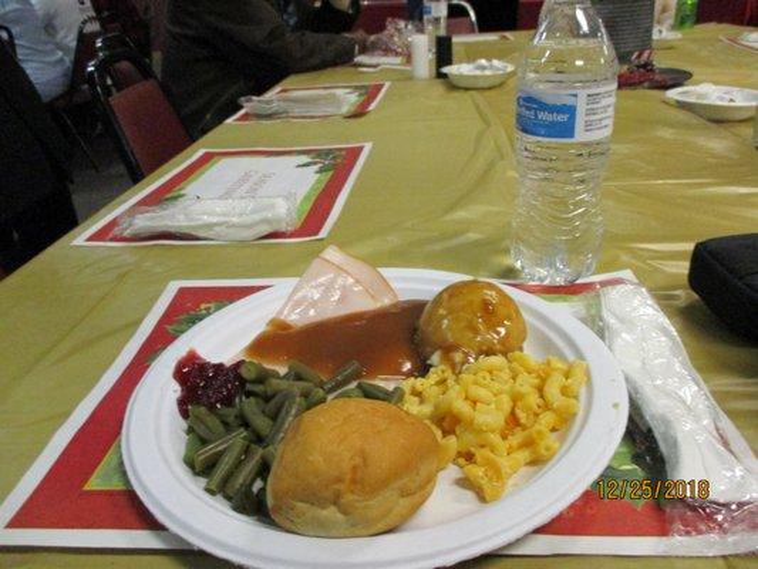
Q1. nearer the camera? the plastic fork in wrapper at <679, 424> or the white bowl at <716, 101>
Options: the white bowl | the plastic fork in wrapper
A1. the plastic fork in wrapper

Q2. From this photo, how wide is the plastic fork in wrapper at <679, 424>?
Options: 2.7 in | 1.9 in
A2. 1.9 in

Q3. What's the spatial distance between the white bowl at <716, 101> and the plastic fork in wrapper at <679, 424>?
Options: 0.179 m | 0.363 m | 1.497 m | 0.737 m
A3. 0.737 m

